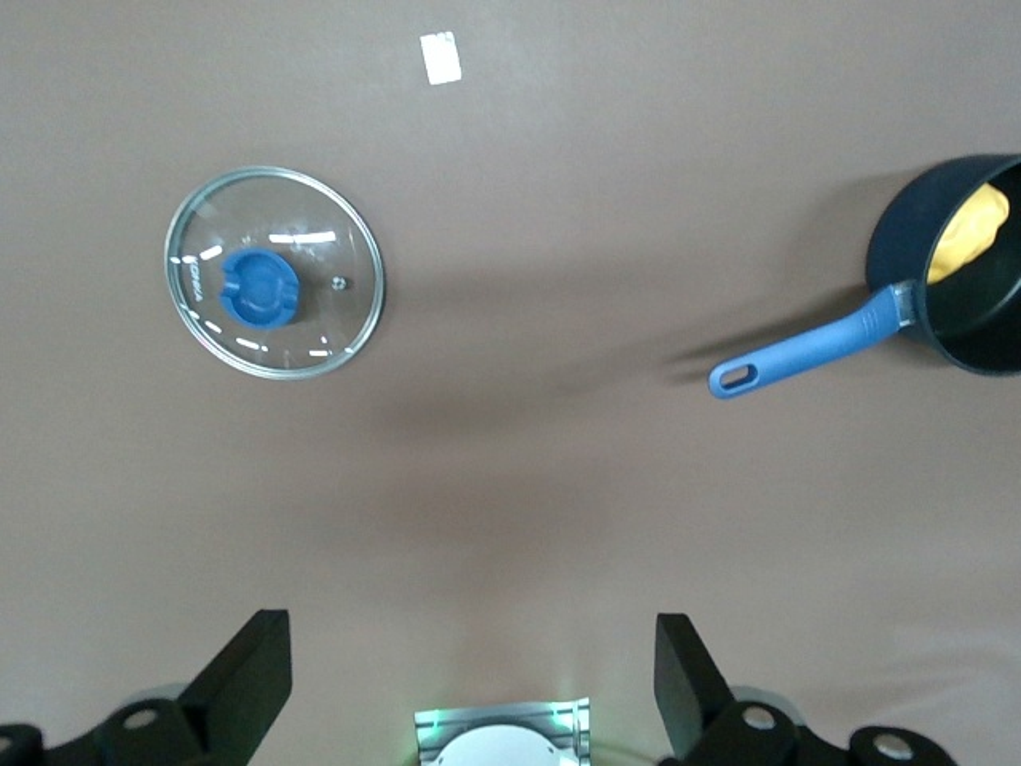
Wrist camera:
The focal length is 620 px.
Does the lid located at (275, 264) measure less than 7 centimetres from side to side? no
